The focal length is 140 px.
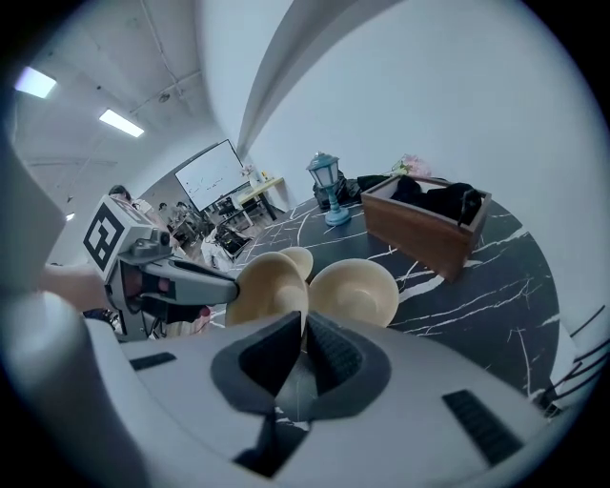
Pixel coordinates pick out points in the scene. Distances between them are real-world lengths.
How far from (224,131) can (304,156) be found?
2.631 meters

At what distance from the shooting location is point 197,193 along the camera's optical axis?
2.256 m

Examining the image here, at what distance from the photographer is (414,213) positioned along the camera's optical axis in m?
0.172

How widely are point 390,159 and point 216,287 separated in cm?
68.3

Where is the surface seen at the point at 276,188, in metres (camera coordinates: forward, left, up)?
(2.068, 0.427, 0.812)

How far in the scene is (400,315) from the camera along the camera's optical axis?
0.526ft

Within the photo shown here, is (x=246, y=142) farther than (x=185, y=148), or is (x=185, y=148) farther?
(x=185, y=148)

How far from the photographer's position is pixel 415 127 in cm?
32.5

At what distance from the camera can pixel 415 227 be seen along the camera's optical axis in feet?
0.597

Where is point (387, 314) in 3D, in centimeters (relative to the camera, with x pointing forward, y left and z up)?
(14.5, -9.7, -8.5)

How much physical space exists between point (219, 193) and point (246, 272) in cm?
292.1

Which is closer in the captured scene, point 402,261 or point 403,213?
point 403,213

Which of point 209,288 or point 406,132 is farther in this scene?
point 406,132

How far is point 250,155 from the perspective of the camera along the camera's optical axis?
2251 mm

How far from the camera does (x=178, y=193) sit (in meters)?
3.107

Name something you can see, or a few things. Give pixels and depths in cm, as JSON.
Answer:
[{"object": "held bowl", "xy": [269, 285], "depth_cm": 15.8}, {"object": "brown wooden box", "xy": [430, 224], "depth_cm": 15.5}]

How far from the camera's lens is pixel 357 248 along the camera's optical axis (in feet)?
0.959

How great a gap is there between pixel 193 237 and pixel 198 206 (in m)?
2.012
